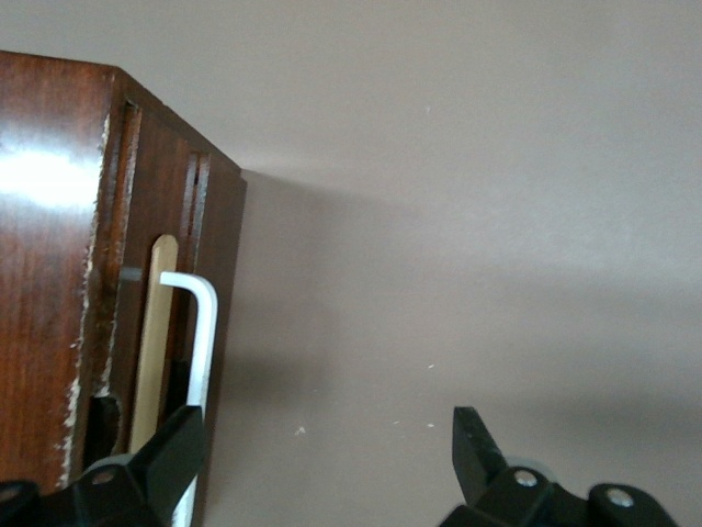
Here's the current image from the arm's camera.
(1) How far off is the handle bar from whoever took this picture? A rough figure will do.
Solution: 25 cm
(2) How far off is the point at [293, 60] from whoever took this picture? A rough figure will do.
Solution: 39 cm
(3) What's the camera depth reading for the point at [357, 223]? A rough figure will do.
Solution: 39 cm
